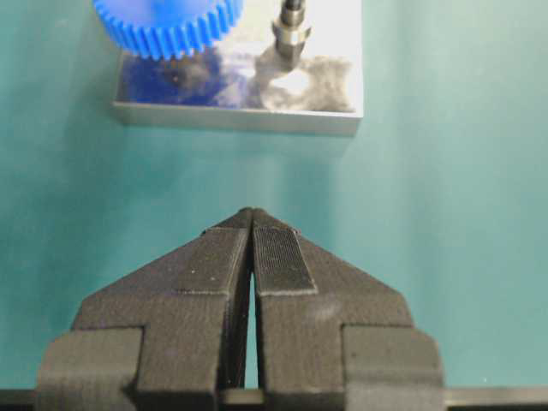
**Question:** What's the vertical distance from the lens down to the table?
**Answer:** It's 30.2 centimeters up.

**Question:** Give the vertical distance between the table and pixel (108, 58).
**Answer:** It's 0.0 centimeters up.

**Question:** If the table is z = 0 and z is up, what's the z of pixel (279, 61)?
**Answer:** It's 2.2 centimeters up.

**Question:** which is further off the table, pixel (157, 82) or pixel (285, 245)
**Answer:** It's pixel (285, 245).

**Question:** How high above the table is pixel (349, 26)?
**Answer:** Its height is 2.2 centimeters.

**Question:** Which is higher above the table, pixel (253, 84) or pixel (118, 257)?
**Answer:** Pixel (253, 84) is higher.

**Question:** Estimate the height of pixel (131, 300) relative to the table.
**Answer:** Its height is 23.0 centimeters.

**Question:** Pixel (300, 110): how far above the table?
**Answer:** It's 2.1 centimeters up.

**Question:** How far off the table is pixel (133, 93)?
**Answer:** It's 2.1 centimeters up.

